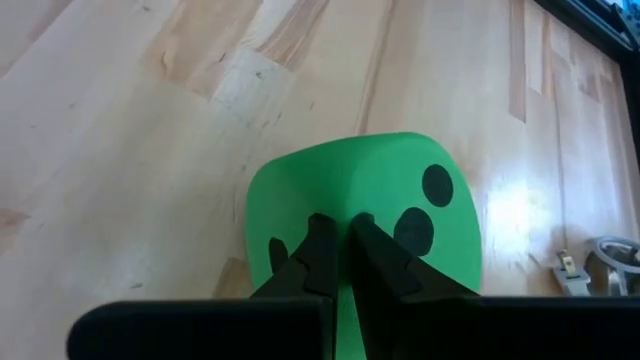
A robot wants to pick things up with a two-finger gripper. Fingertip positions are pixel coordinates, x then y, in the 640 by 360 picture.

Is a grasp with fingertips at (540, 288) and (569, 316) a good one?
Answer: No

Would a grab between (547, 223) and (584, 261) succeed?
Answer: No

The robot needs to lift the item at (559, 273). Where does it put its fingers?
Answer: [[543, 238], [580, 314]]

